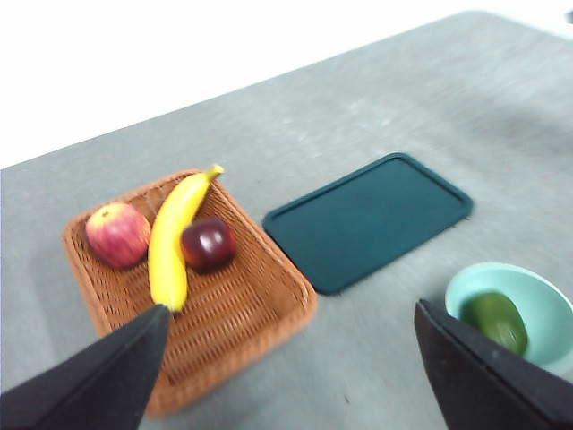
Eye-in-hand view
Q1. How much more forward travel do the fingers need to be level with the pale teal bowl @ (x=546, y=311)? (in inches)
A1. 10.1 in

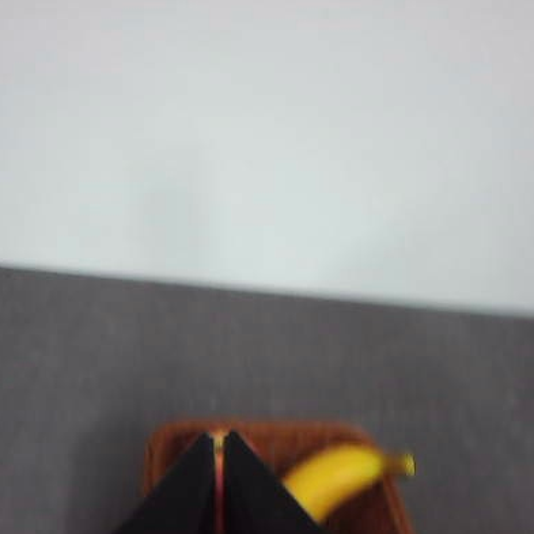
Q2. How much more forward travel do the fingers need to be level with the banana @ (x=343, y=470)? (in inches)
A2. 12.0 in

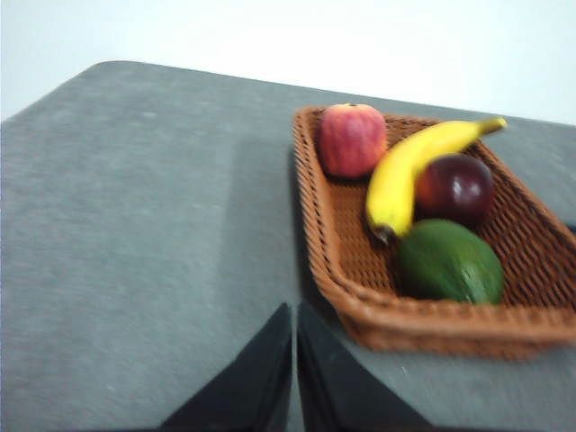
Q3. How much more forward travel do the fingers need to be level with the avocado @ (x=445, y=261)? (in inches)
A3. 4.8 in

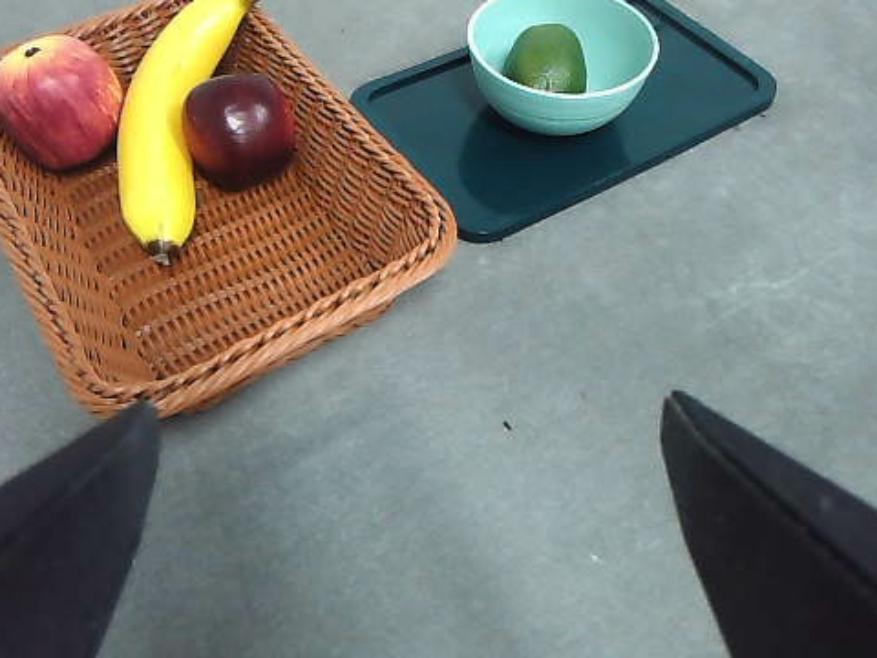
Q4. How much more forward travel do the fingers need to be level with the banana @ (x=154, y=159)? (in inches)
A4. 13.6 in

